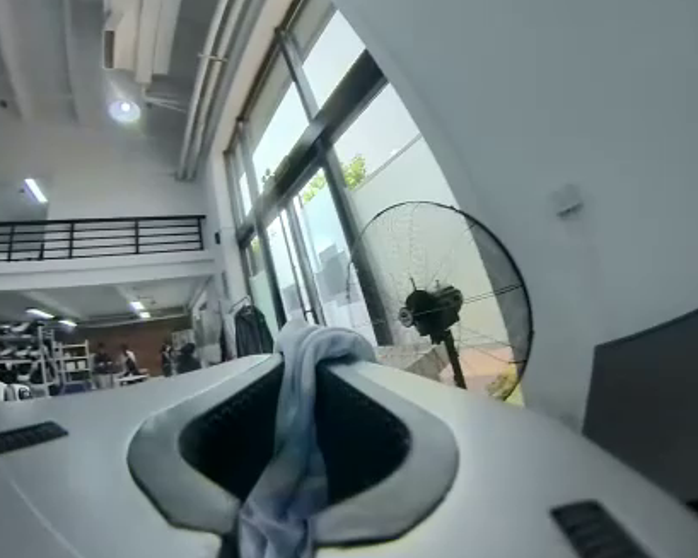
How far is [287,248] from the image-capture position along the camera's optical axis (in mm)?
2777

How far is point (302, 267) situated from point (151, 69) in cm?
393.9

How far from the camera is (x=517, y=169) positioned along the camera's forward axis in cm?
85.3

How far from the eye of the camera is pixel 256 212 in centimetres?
321.7

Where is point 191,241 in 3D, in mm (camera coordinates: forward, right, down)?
(4555, -3132, -673)

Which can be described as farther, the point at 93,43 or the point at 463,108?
the point at 93,43

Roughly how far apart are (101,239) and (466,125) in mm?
5529

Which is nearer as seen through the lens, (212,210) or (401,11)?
(401,11)

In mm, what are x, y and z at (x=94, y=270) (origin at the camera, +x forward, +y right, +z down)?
(3096, -4164, 50)

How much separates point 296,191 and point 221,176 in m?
2.527

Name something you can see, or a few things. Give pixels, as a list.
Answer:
- cloth (287, 465)

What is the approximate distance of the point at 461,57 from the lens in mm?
848

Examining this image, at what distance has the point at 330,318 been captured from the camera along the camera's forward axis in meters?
2.464

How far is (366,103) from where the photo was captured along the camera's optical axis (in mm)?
1709

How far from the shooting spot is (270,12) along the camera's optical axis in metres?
2.068

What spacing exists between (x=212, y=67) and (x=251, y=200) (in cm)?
217.2

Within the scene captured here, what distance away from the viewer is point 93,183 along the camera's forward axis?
10.893ft

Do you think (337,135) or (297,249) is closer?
(337,135)
